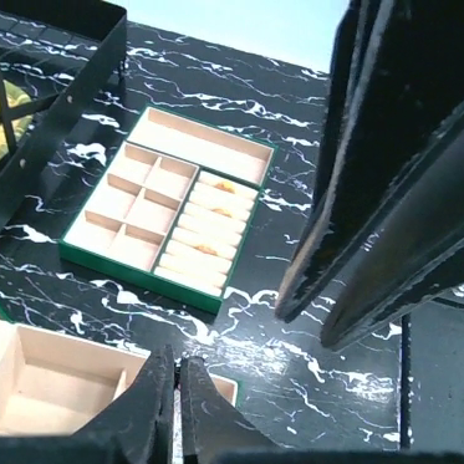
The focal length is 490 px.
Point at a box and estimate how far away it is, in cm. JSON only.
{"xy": [164, 220], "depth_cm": 48.0}
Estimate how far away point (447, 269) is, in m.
0.095
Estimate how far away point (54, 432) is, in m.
0.363
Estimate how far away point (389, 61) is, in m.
0.065
